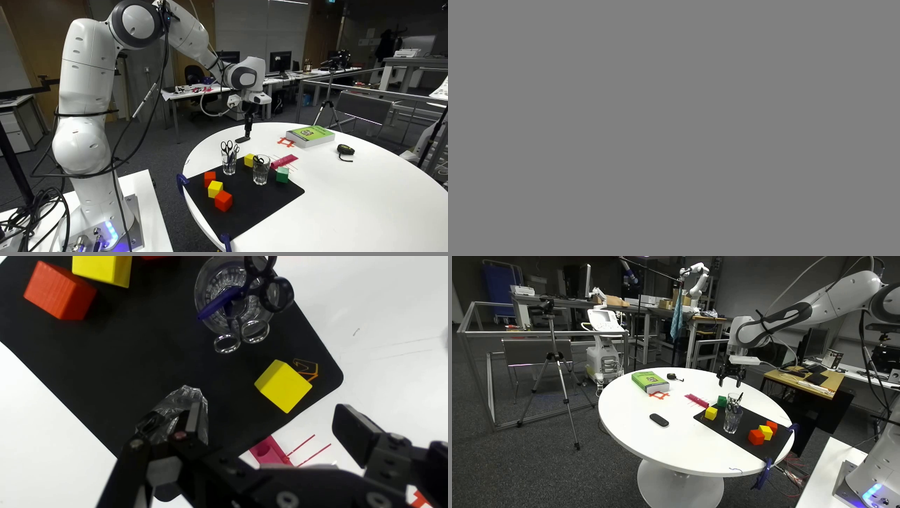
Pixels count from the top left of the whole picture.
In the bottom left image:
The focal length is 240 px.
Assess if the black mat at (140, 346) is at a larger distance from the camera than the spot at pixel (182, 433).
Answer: yes
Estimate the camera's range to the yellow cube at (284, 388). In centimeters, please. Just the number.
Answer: 31.1
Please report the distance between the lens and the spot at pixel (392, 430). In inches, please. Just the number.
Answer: 15.0
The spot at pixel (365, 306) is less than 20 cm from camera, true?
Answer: no
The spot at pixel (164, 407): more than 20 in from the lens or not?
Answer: no
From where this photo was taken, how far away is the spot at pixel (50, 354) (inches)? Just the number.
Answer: 14.1
